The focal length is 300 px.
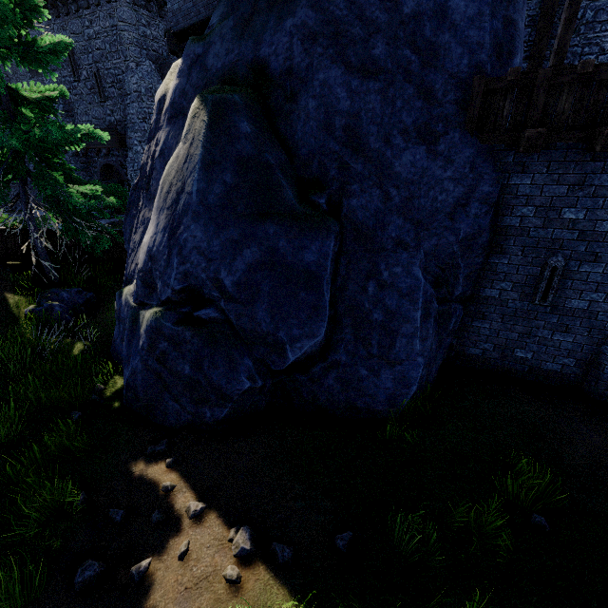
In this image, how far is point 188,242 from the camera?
5371 mm

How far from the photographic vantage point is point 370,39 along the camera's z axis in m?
5.52

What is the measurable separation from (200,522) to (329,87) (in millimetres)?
7595

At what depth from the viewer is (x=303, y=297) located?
18.0 feet

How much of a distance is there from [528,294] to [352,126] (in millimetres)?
4865

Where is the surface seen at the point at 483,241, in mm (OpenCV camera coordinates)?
(3458, -1202, 5871)

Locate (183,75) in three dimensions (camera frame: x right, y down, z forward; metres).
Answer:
(-2.86, -5.44, 7.24)

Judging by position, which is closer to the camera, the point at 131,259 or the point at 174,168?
the point at 174,168

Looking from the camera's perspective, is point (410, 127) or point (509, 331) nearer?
point (410, 127)

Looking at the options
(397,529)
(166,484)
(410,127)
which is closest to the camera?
(397,529)

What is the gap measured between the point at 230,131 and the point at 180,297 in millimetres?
3173

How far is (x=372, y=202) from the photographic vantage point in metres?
5.64

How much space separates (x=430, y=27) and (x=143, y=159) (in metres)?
7.44

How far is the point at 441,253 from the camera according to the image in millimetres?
5824

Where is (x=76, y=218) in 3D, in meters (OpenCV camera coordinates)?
(-7.03, -2.63, 9.40)

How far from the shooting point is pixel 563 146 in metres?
5.14

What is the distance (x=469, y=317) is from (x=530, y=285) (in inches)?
51.2

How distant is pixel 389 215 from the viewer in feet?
18.4

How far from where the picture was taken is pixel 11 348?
7188 mm

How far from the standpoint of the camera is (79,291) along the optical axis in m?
10.0

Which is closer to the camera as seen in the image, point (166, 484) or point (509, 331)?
point (166, 484)

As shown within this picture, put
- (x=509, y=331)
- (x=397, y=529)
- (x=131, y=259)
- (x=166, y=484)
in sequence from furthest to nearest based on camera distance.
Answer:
(x=131, y=259), (x=509, y=331), (x=166, y=484), (x=397, y=529)

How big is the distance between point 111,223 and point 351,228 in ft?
75.0
